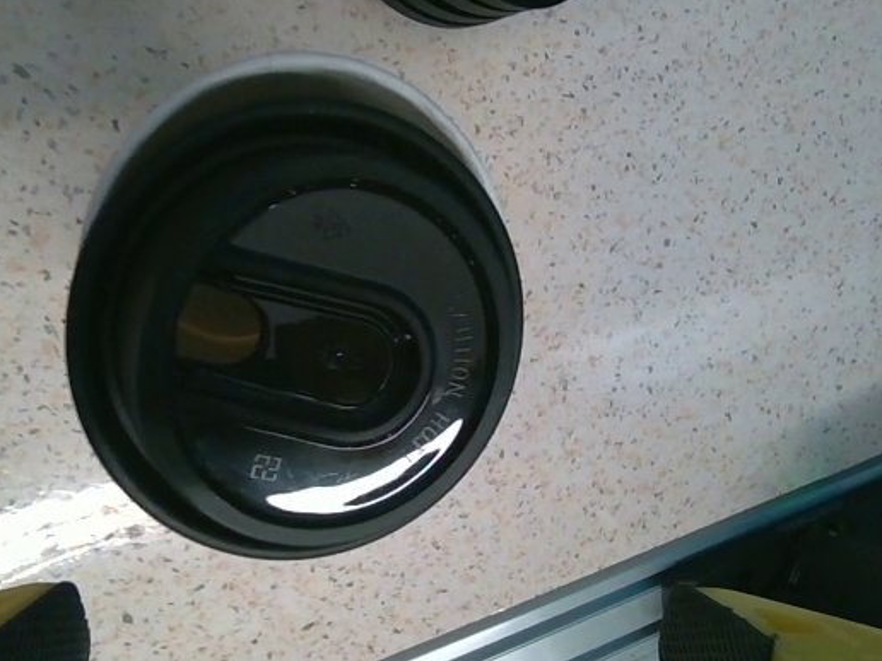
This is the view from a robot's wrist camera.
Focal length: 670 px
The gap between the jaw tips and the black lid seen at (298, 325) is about 5.1 centimetres.
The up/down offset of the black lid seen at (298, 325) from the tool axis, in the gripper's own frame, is 2.7 centimetres up.
